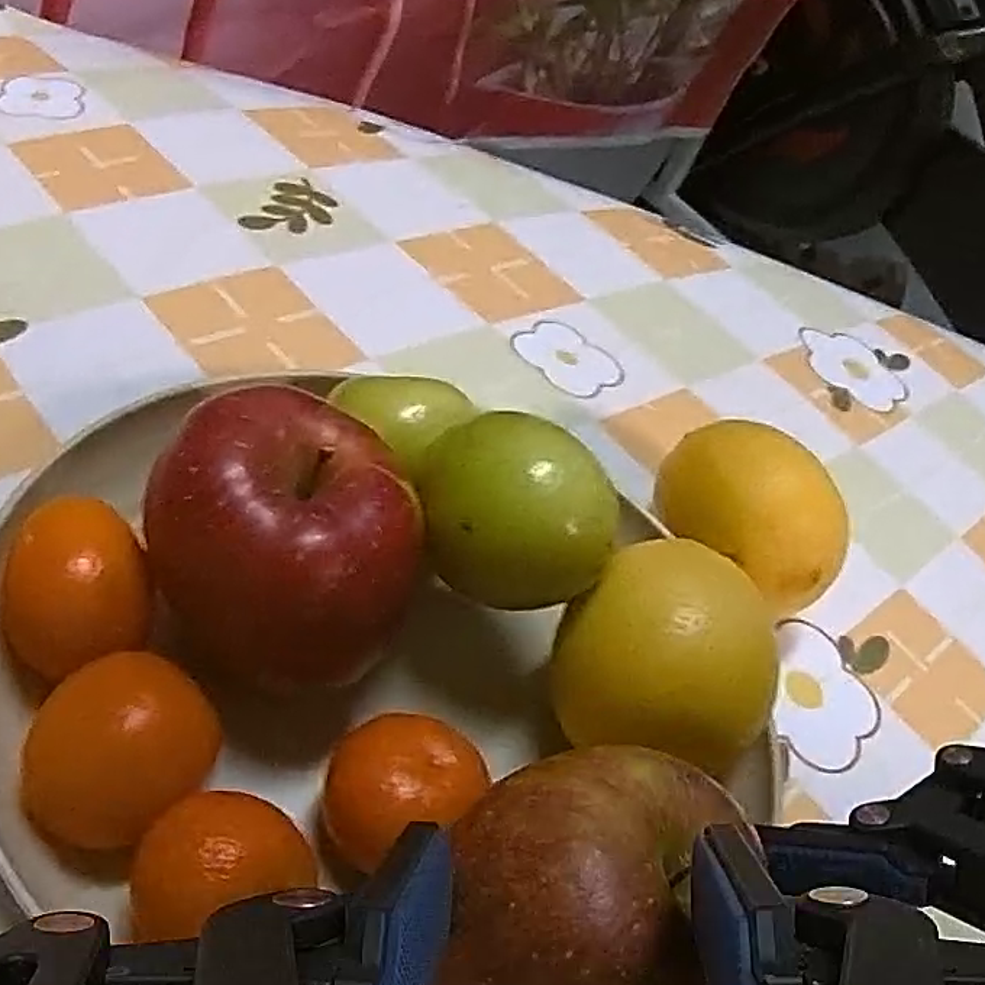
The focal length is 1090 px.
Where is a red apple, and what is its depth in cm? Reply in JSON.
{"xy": [284, 535], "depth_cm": 21.2}
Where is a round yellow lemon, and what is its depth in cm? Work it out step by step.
Location: (743, 488)
Edge pixels: (680, 442), (839, 570)
Apparent size = √((839 − 680)² + (570 − 442)²) = 204 px
Real size ≈ 5.9 cm
Depth = focal length × real size ÷ apparent size = 1090 × 5.9 ÷ 204 = 31.5 cm
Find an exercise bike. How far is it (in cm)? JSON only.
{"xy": [840, 135], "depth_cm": 133.7}
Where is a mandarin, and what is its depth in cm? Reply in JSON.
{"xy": [123, 738], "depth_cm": 19.6}
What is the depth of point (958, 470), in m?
0.455
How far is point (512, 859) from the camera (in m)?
0.162
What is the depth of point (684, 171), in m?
1.398
